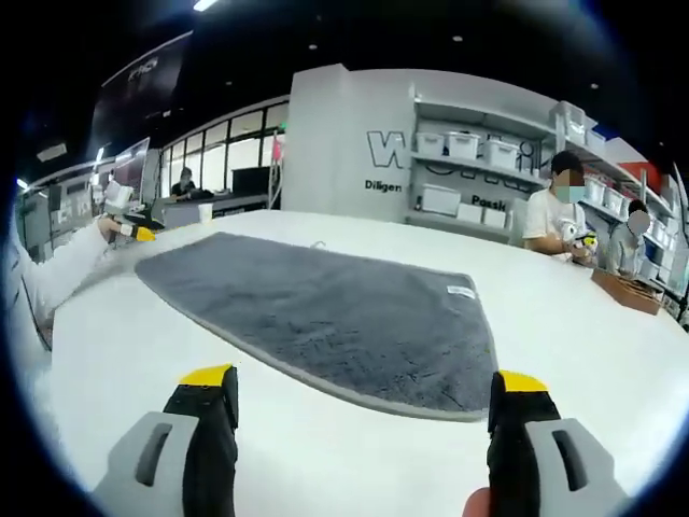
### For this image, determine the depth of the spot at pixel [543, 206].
87.1 centimetres

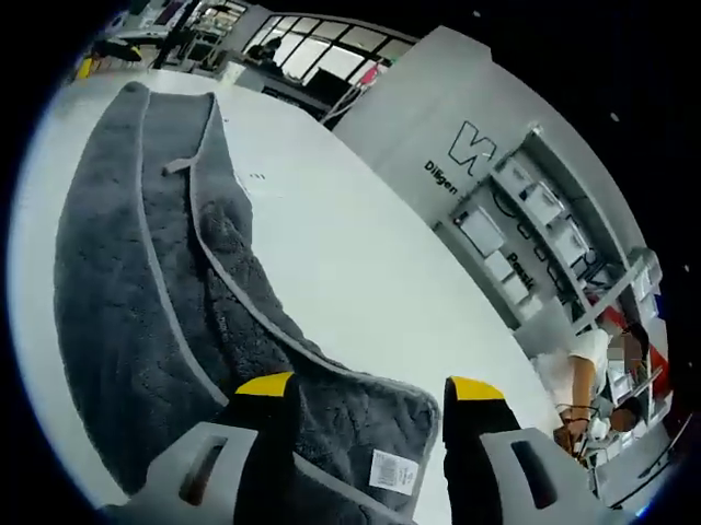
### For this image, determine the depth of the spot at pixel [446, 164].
213.9 centimetres

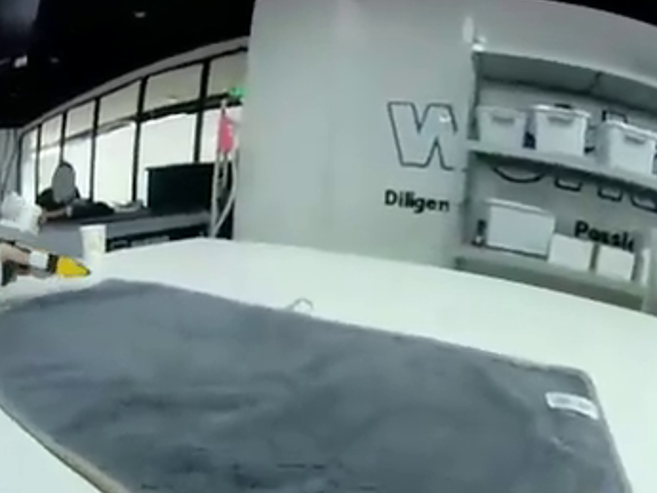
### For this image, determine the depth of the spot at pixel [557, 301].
75.6 centimetres

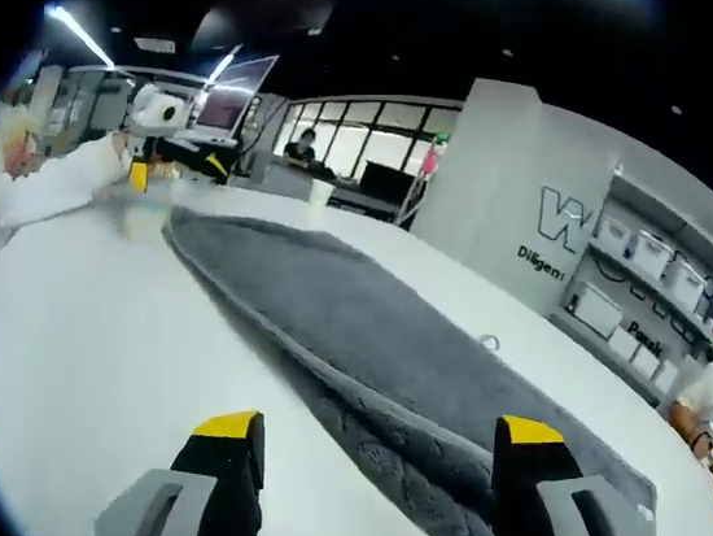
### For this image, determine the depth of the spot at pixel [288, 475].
10.8 centimetres

